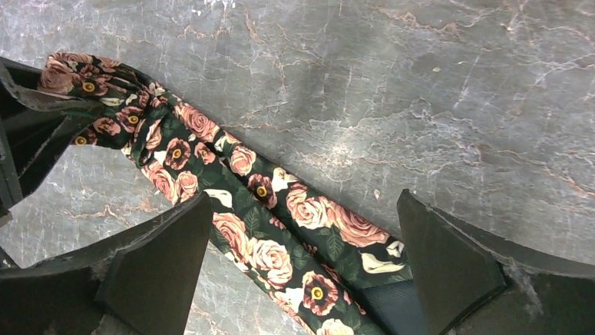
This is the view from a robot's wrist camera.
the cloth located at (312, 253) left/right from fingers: Right: 0.005 m.
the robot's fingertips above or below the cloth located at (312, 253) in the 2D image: Above.
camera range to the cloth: 0.196 m.
